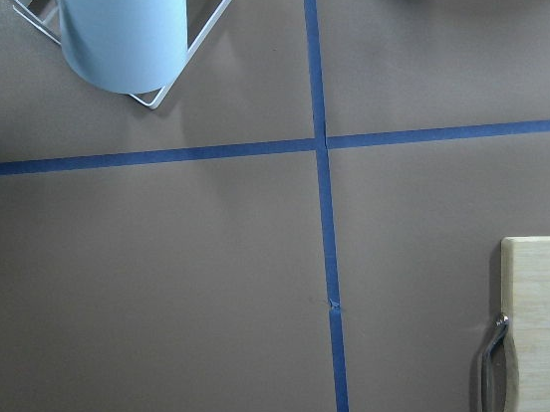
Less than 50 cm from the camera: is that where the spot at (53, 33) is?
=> yes
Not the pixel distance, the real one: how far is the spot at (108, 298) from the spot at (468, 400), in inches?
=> ~12.3 in
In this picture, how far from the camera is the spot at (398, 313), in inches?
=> ~15.1 in
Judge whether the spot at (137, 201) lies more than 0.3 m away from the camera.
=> yes
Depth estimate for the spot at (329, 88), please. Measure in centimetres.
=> ~38.1 cm
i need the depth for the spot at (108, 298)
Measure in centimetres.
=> ~37.4 cm
